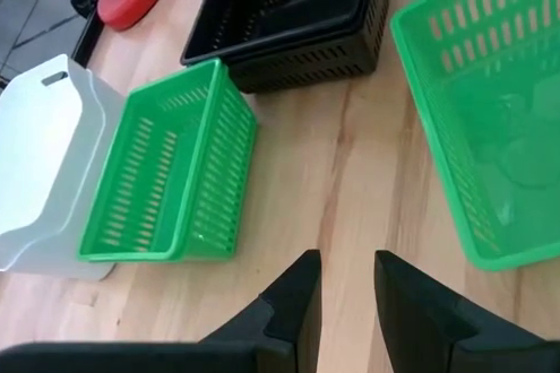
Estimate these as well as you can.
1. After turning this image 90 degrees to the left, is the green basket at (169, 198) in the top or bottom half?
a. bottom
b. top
a
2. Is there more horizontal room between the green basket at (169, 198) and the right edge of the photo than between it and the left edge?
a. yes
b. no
a
